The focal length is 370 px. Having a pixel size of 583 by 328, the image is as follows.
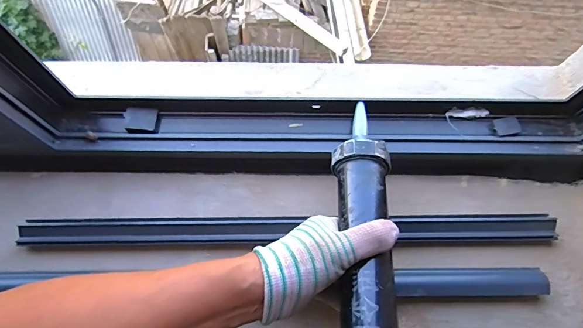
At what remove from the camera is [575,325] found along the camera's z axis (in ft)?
1.408

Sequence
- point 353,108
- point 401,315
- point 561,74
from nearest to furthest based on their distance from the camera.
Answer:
1. point 401,315
2. point 353,108
3. point 561,74

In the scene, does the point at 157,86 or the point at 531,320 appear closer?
the point at 531,320

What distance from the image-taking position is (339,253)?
0.322m

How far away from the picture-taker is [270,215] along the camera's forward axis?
47.1cm

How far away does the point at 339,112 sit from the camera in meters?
0.478

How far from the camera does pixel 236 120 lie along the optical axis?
481 mm

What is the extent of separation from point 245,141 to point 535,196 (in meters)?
0.389

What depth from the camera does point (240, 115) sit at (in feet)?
1.583

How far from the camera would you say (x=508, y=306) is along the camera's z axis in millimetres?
436

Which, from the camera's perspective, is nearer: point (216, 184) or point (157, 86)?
point (216, 184)

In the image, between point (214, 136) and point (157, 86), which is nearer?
point (214, 136)

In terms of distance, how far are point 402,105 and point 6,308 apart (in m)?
0.440

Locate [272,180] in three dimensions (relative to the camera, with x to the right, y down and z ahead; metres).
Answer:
(-0.025, 0.021, 0.491)

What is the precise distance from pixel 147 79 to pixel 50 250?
0.272 metres

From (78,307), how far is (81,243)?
19.7 cm

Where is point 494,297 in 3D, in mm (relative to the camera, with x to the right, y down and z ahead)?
(236, 155, 430)

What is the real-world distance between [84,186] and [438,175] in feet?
1.560

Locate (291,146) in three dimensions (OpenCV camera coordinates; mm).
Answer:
(0, -22, 476)

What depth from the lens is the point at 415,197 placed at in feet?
1.594

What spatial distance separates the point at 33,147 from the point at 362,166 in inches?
16.36

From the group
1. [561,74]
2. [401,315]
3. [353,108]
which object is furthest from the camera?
[561,74]

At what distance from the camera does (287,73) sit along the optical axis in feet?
1.828
